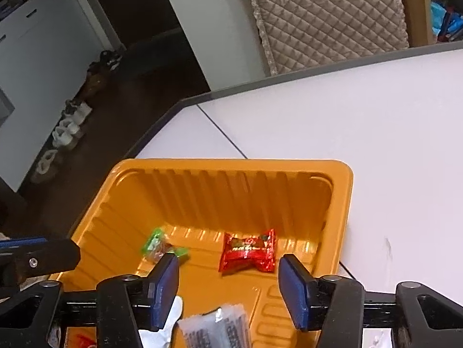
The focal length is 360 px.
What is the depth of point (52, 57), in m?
2.214
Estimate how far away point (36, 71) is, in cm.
206.2
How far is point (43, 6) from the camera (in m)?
2.134
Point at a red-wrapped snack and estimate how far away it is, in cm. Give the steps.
Pixel: (241, 252)
Opposite edges: (222, 251), (274, 250)
Size in pixels = √((274 - 222)² + (251 - 250)²) = 52 px
True size ≈ 4.2 cm
Depth = focal length · true size / size in pixels = 360 · 4.2 / 52 = 29.1 cm
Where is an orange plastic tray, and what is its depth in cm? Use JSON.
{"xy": [198, 200], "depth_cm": 30.9}
